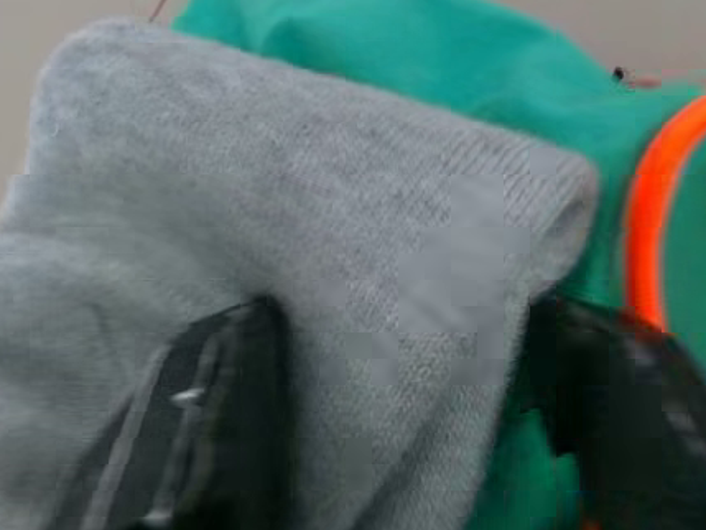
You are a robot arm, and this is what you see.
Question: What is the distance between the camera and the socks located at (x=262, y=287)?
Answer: 3.8 in

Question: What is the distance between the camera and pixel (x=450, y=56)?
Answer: 4.7 in

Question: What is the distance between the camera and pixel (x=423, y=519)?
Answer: 3.4 in

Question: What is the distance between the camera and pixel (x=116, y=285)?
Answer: 3.9 in

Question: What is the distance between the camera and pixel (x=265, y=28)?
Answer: 5.0 in

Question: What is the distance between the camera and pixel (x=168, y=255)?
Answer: 4.0 in

